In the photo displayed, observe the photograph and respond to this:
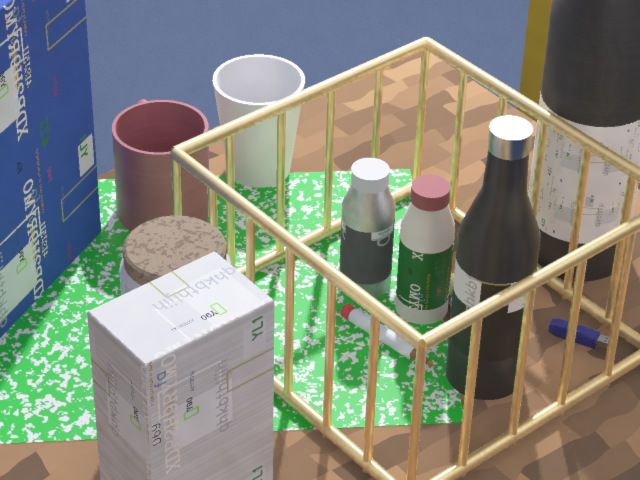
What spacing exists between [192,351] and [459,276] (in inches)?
9.99

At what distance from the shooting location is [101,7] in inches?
123.18

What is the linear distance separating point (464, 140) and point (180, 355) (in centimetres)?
57.1

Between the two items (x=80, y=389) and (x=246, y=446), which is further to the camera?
(x=80, y=389)

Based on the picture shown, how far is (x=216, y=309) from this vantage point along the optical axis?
1.113m

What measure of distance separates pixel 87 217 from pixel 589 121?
421 millimetres

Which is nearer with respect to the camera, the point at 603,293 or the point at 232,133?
the point at 232,133

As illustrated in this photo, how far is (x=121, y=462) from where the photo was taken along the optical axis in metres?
1.162

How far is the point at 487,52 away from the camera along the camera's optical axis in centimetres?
303.8

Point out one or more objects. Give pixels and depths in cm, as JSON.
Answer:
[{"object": "marker", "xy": [385, 333], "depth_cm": 135.7}, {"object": "mug", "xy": [153, 169], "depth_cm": 141.7}]

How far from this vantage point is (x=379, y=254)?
4.530ft

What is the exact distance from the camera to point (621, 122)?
1.335 metres

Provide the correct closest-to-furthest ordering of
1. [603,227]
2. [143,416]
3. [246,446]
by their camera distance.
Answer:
[143,416]
[246,446]
[603,227]

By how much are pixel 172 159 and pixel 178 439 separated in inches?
9.99

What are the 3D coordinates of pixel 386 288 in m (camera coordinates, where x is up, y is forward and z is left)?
(-0.040, 1.411, -0.054)

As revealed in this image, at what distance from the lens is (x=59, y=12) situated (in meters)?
1.297

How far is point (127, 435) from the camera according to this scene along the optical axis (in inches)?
44.72

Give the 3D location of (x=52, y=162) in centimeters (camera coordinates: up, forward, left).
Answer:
(6.1, 135.4, 21.0)
